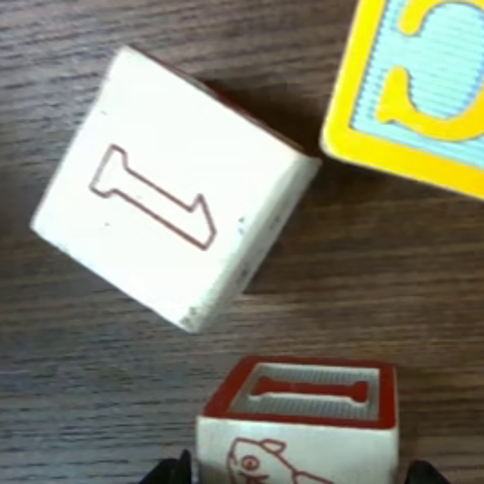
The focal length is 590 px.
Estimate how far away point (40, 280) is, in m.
0.118
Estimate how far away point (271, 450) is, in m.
0.085
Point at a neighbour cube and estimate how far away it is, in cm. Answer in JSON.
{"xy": [479, 22], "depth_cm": 7.0}
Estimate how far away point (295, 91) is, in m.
0.104
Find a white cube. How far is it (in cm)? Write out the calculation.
Pixel: (176, 192)
Edge pixels: (110, 283), (224, 103)
Span in pixels = sqrt((224 - 110)**2 + (283 - 103)**2) = 213 px
True span ~ 3.0 cm
Distance = focal length * true span / span in pixels = 590 * 3.0 / 213 = 8.3 cm
